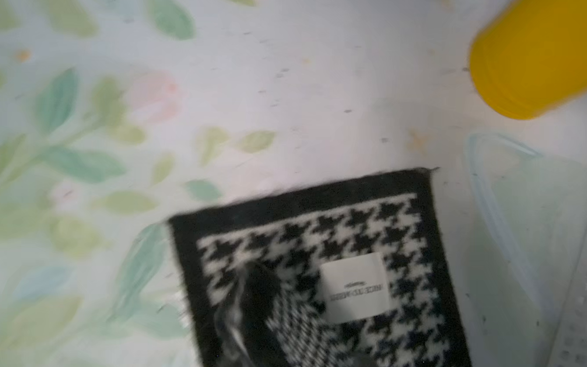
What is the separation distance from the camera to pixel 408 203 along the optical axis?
0.790 ft

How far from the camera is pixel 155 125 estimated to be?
22.7cm

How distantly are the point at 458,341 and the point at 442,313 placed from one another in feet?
0.074

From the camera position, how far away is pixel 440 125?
26.6 centimetres

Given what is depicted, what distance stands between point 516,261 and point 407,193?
0.366ft

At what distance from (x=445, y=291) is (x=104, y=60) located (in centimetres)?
31.5

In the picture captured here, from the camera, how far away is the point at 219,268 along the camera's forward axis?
8.01 inches

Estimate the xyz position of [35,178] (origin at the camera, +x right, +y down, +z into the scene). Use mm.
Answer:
(-183, -3, 206)

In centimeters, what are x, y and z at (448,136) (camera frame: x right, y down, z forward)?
(13.7, -3.8, 26.5)

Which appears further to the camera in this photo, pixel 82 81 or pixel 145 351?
pixel 82 81

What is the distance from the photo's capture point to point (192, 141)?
0.229 m

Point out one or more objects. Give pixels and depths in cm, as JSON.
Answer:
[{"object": "white label", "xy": [356, 287], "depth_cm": 21.6}, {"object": "desk", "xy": [276, 66], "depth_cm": 25.3}, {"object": "scarf", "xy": [390, 220], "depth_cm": 23.5}]

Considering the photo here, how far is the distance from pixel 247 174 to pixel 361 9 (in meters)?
0.177

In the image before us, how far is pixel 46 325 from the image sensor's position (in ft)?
0.618

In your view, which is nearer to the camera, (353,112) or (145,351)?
(145,351)

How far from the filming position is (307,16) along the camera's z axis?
0.267 metres

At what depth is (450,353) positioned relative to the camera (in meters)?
0.219
